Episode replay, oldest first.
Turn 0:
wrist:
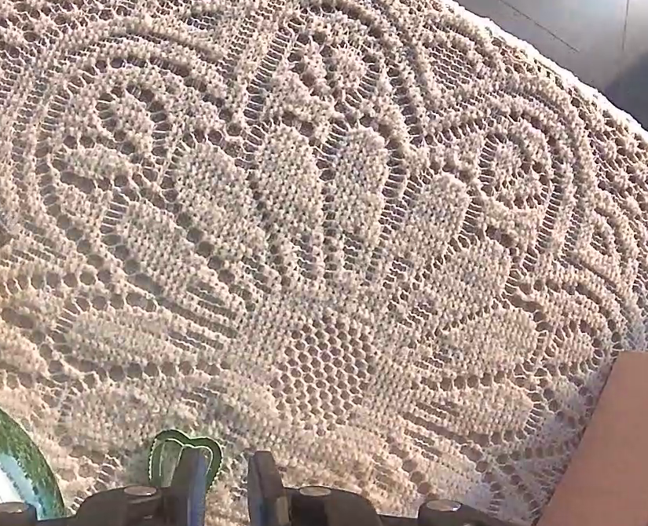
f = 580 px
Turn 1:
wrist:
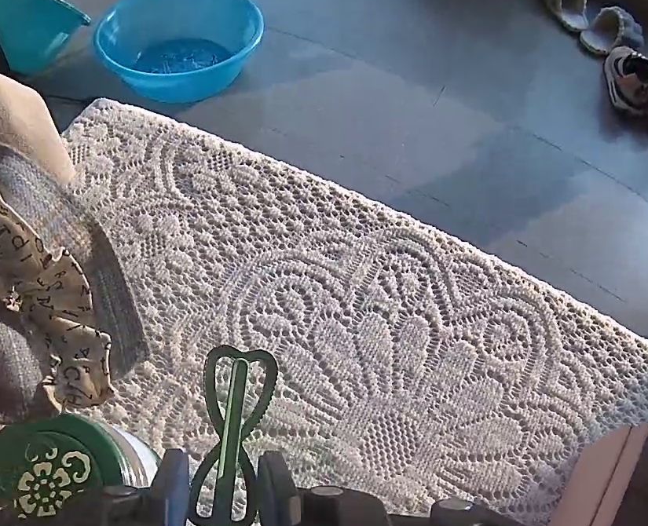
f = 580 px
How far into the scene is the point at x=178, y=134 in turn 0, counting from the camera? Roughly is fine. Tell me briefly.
0.23 meters.

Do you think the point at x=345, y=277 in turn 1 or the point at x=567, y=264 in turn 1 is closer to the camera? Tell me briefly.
It looks like the point at x=345, y=277 in turn 1 is nearer.

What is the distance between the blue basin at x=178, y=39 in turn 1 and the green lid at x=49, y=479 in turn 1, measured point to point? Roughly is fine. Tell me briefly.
It comes to 1.20 meters.

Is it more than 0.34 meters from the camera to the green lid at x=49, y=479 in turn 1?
No.

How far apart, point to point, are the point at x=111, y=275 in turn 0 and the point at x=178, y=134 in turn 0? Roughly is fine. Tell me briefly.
roughly 0.06 meters

